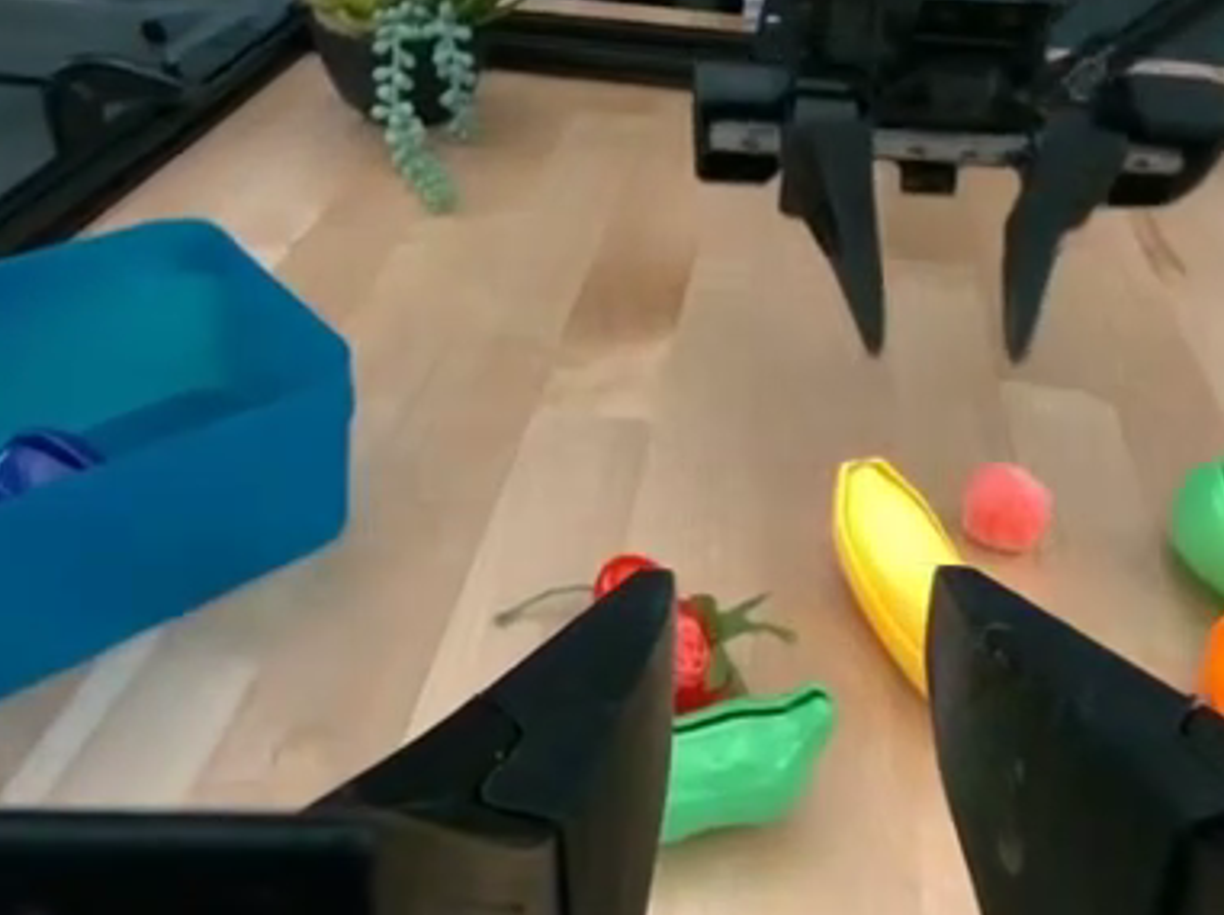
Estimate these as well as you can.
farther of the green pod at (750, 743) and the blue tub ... the blue tub
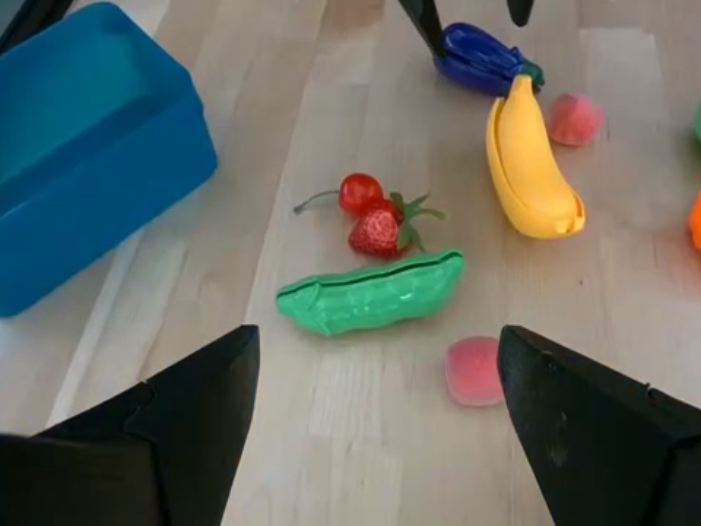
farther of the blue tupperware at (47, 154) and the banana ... the blue tupperware
